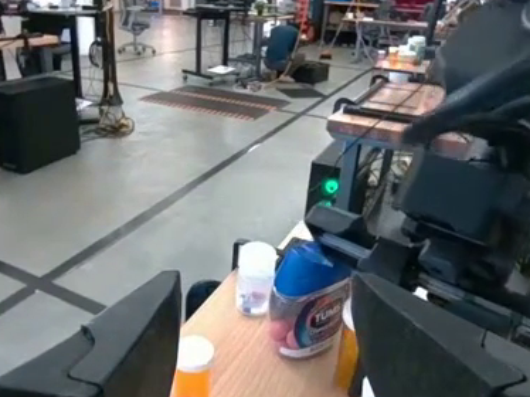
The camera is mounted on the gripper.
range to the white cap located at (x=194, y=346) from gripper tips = 20.4 cm.
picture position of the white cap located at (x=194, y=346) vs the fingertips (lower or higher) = Lower.
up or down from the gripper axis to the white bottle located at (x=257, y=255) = Down.
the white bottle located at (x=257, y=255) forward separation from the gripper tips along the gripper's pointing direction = 27.7 cm.
